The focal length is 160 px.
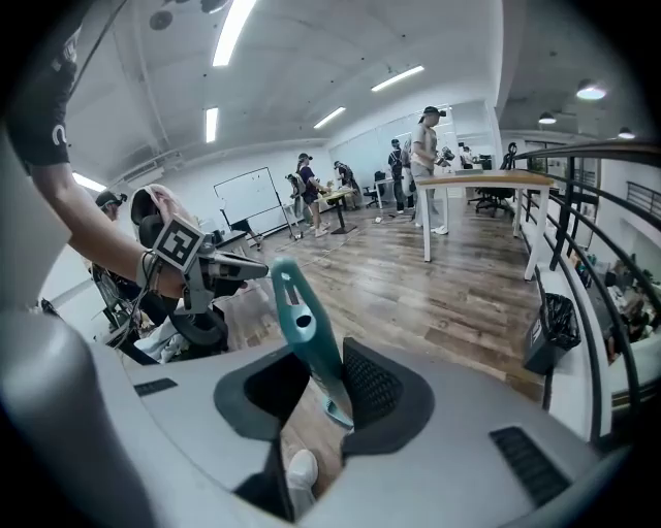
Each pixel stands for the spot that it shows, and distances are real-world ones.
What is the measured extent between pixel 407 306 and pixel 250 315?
1430 mm

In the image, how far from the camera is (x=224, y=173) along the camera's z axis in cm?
377.0

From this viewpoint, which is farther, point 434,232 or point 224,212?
point 224,212

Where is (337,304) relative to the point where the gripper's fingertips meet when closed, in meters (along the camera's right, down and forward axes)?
(0.073, 0.297, 1.144)

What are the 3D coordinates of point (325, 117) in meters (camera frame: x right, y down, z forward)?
(-0.091, -4.111, 3.478)

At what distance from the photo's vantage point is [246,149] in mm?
3641

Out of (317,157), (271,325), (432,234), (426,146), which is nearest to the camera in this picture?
(271,325)

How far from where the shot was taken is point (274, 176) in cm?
464.9

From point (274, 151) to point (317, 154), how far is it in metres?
1.705

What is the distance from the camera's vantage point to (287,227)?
5.247 metres

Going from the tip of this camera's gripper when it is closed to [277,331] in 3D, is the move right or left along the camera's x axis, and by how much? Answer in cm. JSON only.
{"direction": "left", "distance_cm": 40.4}

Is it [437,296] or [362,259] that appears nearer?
[437,296]

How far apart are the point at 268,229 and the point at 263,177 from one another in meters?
1.984

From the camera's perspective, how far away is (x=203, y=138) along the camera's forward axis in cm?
265.4

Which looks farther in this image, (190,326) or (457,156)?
(457,156)

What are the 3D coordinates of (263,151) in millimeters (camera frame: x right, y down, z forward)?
(-2128, -3637, 4263)

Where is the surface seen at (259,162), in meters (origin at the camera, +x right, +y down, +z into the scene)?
(-2.226, -3.211, 4.288)

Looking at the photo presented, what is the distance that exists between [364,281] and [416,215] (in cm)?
152.4

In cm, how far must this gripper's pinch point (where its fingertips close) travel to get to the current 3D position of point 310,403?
86.0

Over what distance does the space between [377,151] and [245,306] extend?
528.3 cm

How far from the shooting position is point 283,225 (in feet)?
16.463

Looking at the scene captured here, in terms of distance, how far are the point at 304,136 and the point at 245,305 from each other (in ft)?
18.256

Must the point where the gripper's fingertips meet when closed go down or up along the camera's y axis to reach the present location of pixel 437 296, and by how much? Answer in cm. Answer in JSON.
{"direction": "down", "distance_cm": 19.5}

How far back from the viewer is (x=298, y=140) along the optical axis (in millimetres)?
4402

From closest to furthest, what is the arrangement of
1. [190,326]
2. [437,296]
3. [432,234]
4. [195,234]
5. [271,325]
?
[195,234] < [190,326] < [437,296] < [271,325] < [432,234]

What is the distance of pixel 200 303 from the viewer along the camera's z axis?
224 mm

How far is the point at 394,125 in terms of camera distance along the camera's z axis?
336.0cm
